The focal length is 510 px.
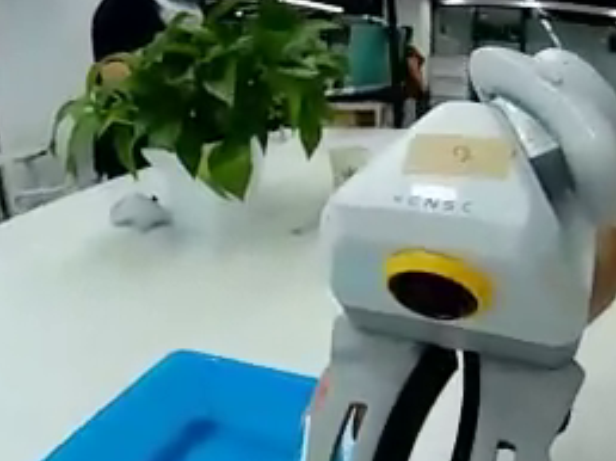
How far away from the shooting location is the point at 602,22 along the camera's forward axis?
4816 millimetres

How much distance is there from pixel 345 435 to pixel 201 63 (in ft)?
1.693

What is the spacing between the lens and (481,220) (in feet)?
0.343

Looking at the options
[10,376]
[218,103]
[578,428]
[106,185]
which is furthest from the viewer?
[106,185]

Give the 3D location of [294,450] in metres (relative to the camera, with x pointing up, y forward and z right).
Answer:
(-0.127, 0.274, -0.009)

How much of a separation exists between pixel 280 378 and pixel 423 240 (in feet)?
0.593

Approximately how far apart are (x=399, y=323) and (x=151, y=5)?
142.8 centimetres

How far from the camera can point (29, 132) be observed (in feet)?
10.009

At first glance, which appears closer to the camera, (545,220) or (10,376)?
(545,220)

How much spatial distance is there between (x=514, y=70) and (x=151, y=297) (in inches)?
18.03

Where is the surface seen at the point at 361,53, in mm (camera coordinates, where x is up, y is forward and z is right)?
(652, 1761, 181)

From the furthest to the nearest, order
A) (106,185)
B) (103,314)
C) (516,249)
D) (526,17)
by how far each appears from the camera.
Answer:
(526,17) → (106,185) → (103,314) → (516,249)

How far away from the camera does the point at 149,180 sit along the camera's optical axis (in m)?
0.743

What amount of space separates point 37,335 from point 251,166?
31.4cm

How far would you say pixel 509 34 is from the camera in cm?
539.5

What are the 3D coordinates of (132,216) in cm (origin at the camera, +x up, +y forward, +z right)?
(3.1, 77.8, -28.1)

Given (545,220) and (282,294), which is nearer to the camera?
(545,220)

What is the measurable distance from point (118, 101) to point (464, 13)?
5829 mm

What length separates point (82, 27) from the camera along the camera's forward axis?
9.666 ft

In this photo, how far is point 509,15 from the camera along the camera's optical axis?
5.299m

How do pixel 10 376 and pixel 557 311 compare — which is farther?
pixel 10 376

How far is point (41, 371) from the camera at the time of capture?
383 millimetres

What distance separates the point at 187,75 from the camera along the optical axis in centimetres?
56.3
